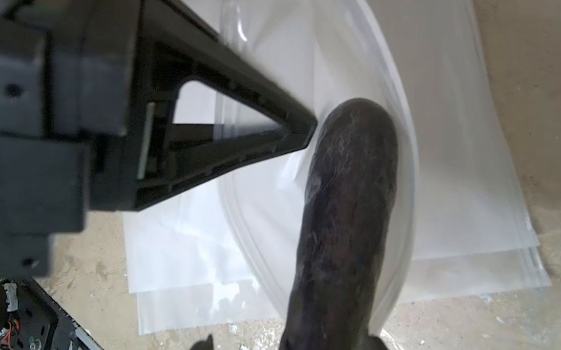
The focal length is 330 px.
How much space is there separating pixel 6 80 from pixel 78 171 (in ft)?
0.07

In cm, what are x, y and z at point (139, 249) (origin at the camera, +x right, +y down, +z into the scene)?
(-14.7, 7.3, 34.7)

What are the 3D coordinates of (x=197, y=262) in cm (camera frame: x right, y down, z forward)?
(-7.8, 7.7, 31.2)

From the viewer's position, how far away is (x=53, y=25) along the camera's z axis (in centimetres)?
6.7

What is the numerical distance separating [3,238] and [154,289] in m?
0.28

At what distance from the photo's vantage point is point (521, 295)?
0.658 ft

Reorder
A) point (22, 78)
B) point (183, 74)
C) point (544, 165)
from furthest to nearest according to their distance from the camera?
point (544, 165) → point (183, 74) → point (22, 78)

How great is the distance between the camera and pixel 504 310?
0.670ft

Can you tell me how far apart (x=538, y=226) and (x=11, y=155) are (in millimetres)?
251

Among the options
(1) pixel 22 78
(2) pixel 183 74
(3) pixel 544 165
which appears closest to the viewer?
(1) pixel 22 78

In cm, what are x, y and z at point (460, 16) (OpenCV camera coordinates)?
(12.3, -10.1, 22.2)

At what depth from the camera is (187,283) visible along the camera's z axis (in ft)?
1.04

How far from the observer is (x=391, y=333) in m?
0.23

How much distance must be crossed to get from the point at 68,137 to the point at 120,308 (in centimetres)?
34.1

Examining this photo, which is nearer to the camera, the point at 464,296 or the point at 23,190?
the point at 23,190

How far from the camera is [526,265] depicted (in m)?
0.19

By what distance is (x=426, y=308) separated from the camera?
0.734 ft

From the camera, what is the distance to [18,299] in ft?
1.40

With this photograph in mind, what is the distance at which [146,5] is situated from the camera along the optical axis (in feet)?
0.31

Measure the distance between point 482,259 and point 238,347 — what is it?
8.04 inches

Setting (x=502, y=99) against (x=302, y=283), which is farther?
(x=502, y=99)

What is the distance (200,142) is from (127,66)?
2.81 inches

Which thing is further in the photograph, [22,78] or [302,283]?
[302,283]
